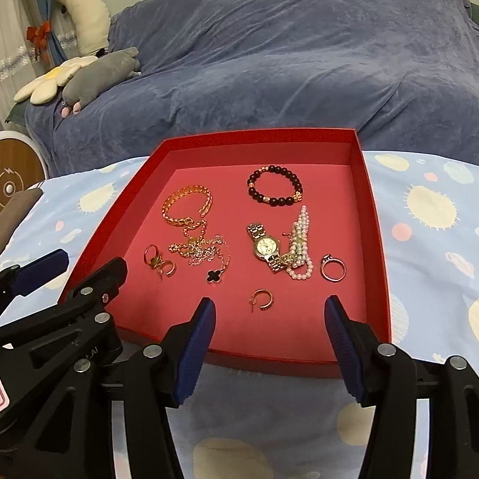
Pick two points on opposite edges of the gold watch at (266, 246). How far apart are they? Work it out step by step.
Physical size ≈ 2.2 cm
Endpoints: (257, 256), (275, 238)
Size in the image = √((275 − 257)² + (256 − 238)²) = 25 px
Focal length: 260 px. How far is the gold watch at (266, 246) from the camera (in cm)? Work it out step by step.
Depth = focal length × physical size / size in the image = 260 × 2.2 / 25 = 22.9 cm
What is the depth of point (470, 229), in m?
0.210
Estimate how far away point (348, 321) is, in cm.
9.3
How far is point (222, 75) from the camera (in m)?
0.677
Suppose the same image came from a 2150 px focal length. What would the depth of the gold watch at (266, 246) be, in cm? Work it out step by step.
Depth = focal length × physical size / size in the image = 2150 × 2.2 / 25 = 189.2 cm
